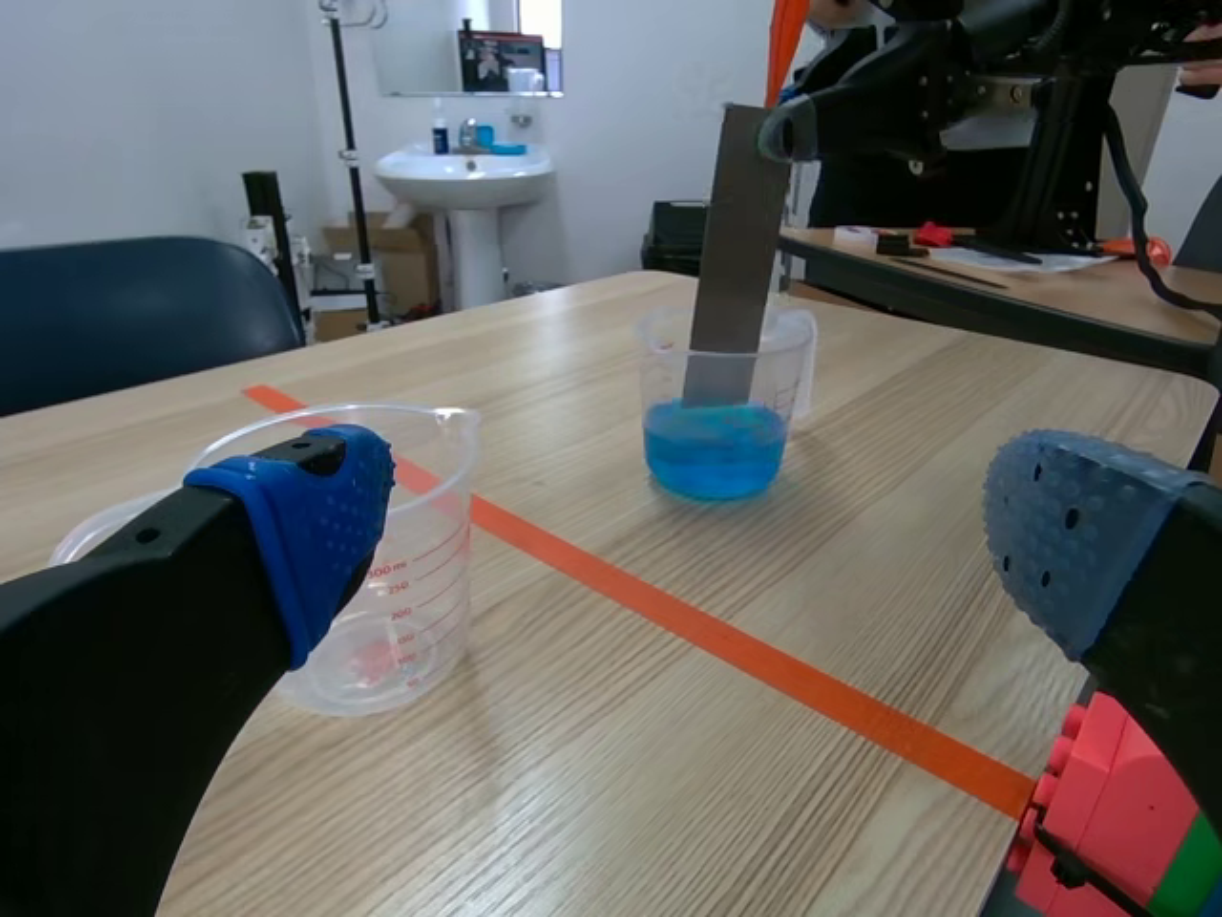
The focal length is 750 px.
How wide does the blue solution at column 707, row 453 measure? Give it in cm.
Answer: 7.2 cm.
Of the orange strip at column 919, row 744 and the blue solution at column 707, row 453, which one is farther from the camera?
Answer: The blue solution.
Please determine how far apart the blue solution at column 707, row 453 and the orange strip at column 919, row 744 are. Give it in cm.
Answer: 17.5 cm.
